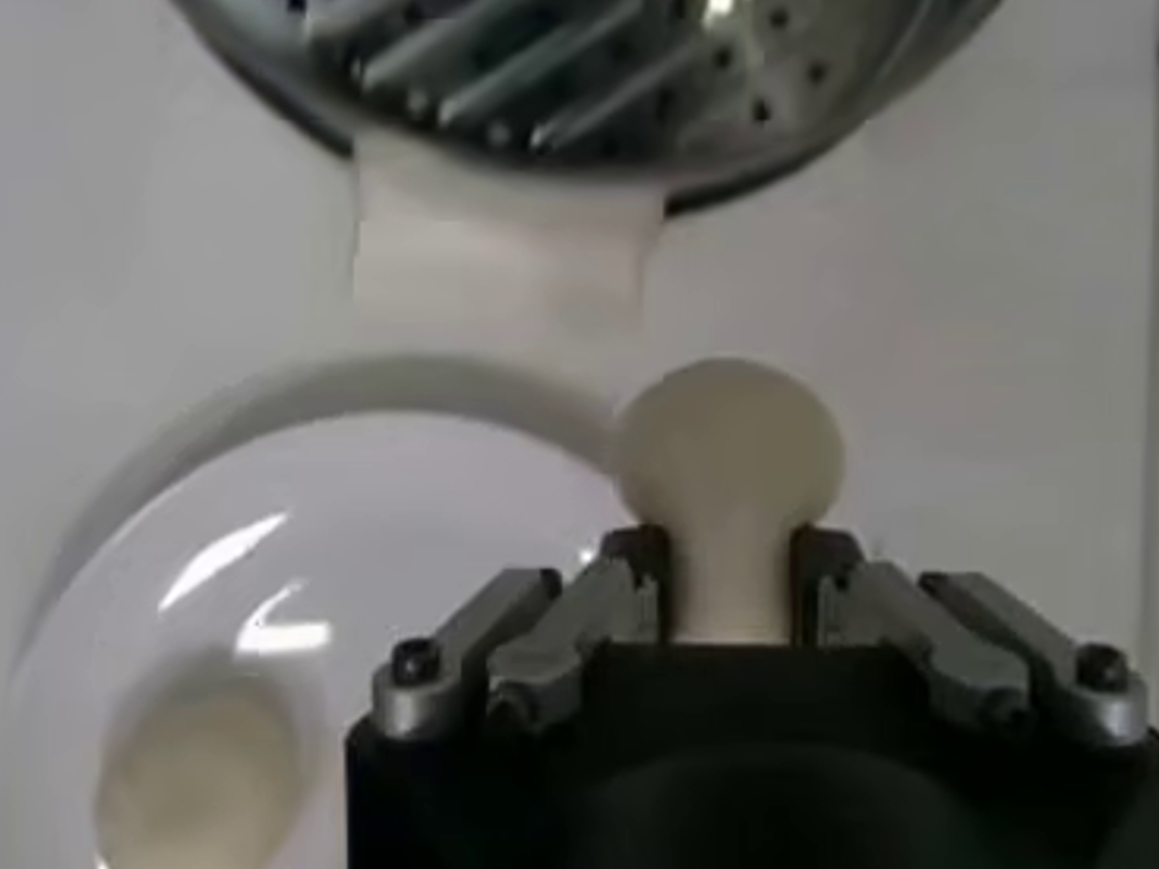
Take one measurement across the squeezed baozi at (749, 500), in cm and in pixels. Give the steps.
Physical size ≈ 4.7 cm
Endpoints: (626, 500), (835, 500)
Size in pixels = 835 − 626 = 209 px
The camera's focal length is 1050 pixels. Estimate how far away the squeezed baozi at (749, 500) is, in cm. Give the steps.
Distance from the camera = focal length × physical size ÷ size in pixels = 1050 × 4.7 ÷ 209 = 23.6 cm
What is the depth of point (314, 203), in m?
0.47
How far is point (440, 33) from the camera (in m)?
0.34
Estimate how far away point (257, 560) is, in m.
0.44
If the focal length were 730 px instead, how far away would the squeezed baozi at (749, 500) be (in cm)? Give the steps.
Distance from the camera = focal length × physical size ÷ size in pixels = 730 × 4.7 ÷ 209 = 16.4 cm
